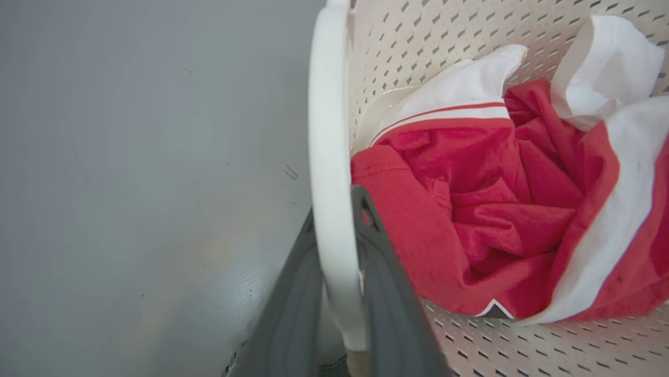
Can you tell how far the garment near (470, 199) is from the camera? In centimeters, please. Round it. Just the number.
17
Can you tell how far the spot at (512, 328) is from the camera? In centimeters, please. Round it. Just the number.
16
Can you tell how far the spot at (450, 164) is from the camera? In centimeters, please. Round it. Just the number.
17
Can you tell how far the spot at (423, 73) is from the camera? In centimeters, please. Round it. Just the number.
20
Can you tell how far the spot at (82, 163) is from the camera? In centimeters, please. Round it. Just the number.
31
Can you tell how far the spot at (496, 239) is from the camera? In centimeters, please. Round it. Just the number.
16
